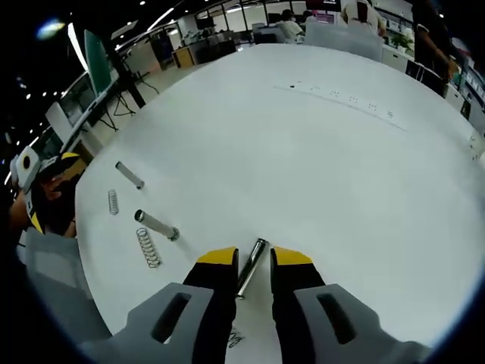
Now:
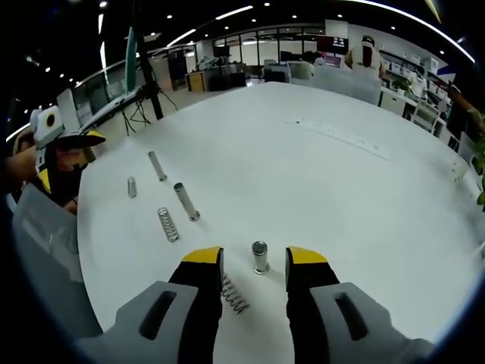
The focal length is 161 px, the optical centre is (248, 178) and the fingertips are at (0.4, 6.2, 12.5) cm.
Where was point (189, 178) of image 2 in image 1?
[167, 181]
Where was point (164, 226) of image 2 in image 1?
[145, 248]
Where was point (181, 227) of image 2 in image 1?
[161, 249]
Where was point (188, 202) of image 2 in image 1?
[160, 227]
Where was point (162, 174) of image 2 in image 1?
[138, 181]
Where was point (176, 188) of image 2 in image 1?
[138, 217]
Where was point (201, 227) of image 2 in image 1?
[181, 247]
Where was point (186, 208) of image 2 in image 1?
[161, 232]
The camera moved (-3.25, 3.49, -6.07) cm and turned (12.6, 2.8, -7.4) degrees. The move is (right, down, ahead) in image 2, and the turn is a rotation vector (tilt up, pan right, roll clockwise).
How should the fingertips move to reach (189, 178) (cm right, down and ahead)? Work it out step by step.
Match in image 1: (167, 181)
Lens distortion: too large to triangulate
Depth by eye ≈ 26.3 cm
Right of the camera ≈ -10.2 cm
Down from the camera ≈ 0.0 cm
From the fingertips = (right, down, depth) - fingertips = (-10.2, 0.0, 26.3) - (0.4, 6.2, 12.5) = (-10.6, -6.2, 13.8) cm
Between the fingers? no
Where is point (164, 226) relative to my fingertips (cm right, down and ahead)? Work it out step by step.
Match in image 1: (145, 248)
Lens distortion: too large to triangulate
Depth by eye ≈ 18.8 cm
Right of the camera ≈ -11.3 cm
Down from the camera ≈ 6.4 cm
From the fingertips = (right, down, depth) - fingertips = (-11.3, 6.4, 18.8) - (0.4, 6.2, 12.5) = (-11.7, 0.2, 6.3) cm
Between the fingers? no
